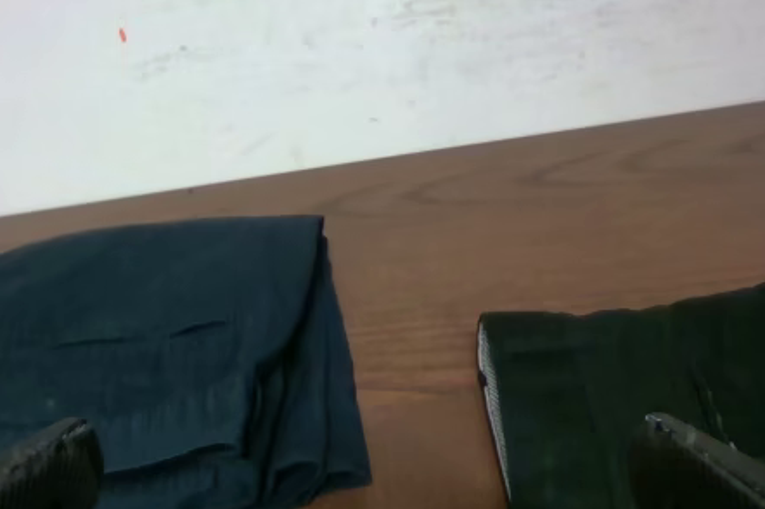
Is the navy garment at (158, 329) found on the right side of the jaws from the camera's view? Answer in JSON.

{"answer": false}

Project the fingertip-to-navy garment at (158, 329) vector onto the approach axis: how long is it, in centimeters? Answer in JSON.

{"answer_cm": 19.4}

